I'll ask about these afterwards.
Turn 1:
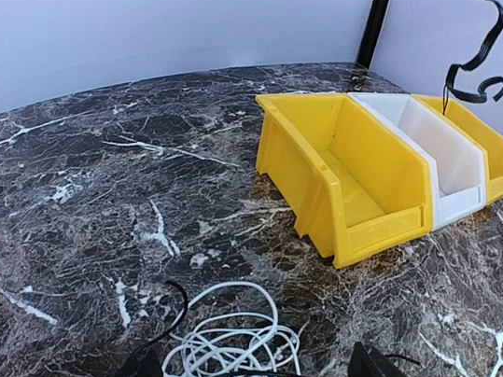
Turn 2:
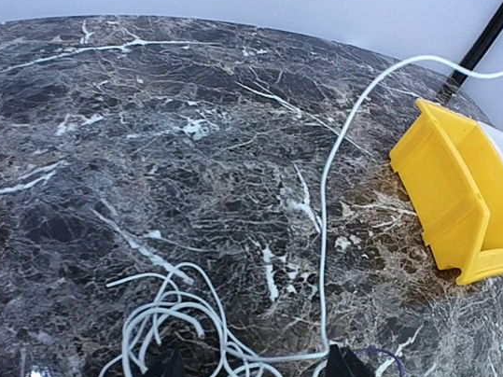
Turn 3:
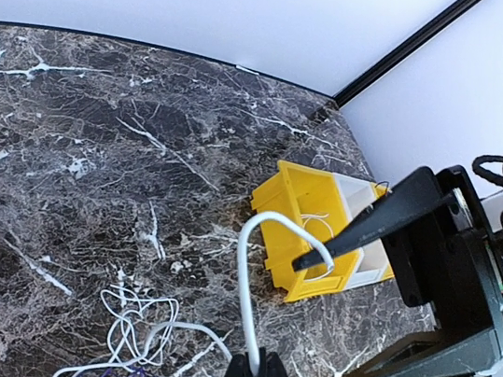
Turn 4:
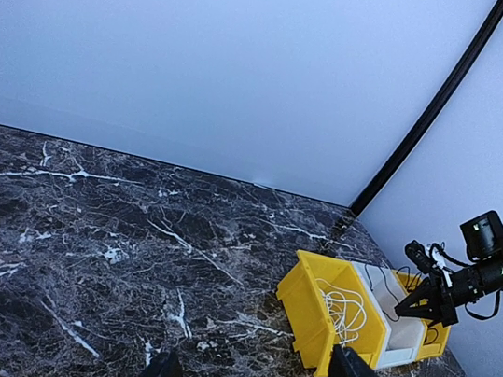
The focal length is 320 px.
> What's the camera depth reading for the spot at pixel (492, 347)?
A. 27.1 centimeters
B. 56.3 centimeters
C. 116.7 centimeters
B
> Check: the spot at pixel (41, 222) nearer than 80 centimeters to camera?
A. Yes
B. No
A
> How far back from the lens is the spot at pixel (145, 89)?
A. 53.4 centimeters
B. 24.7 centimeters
A
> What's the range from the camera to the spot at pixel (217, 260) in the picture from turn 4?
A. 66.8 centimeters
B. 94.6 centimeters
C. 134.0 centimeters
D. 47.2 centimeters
D
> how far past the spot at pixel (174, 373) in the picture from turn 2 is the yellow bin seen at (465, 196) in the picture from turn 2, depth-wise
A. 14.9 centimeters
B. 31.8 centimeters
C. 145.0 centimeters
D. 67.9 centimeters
A
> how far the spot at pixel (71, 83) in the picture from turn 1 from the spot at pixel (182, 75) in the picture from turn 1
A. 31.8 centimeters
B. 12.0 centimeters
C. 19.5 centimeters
C
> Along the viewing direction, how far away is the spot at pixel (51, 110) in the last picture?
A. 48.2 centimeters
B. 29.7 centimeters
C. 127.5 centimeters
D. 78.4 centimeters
A
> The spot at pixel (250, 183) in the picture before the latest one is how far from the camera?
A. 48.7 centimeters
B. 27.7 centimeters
A
